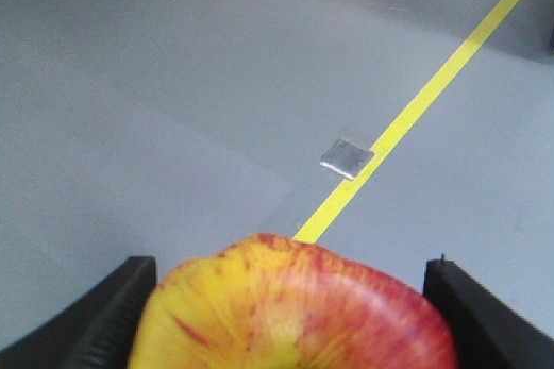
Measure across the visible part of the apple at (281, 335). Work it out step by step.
Actual span ~ 5.1 cm
Endpoints: (137, 335), (451, 335)
Span in pixels = 451 - 137 = 314 px
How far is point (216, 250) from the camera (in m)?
1.32
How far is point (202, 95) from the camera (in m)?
1.74
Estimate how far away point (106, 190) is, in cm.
151.3
